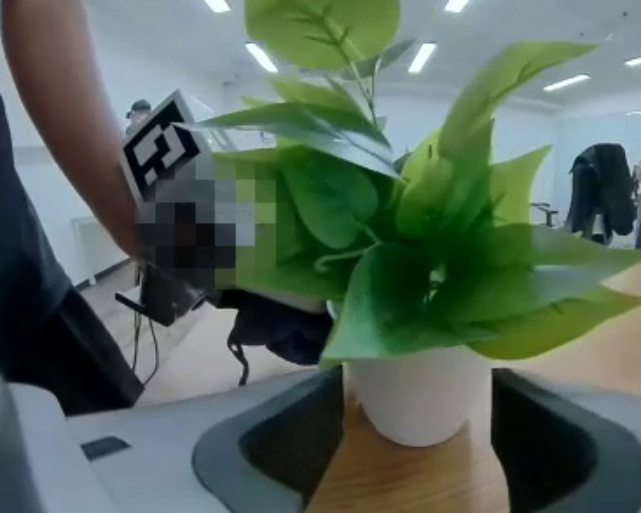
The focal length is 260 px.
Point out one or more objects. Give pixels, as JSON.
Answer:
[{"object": "small white pot", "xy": [416, 389]}]

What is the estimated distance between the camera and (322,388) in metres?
0.099

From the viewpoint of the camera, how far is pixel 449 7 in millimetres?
1888

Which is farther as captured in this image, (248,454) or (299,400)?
(299,400)

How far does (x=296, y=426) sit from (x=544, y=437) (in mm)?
80

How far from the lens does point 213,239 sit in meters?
0.192

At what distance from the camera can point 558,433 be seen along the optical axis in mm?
48

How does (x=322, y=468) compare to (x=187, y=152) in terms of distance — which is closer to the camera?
(x=322, y=468)

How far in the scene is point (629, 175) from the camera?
36.23 inches

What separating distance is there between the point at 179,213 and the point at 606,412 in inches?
9.22

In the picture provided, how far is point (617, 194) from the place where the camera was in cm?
101.4

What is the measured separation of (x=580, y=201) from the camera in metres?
1.219

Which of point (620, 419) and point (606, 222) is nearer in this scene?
point (620, 419)

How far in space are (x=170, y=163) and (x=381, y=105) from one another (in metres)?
5.594

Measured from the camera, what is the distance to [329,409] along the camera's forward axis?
0.333 ft

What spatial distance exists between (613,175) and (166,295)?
222.2 cm

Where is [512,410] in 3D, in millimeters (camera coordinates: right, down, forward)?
(65, 59, 72)

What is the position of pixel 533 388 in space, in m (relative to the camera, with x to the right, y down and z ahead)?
(0.069, 0.048, 0.066)
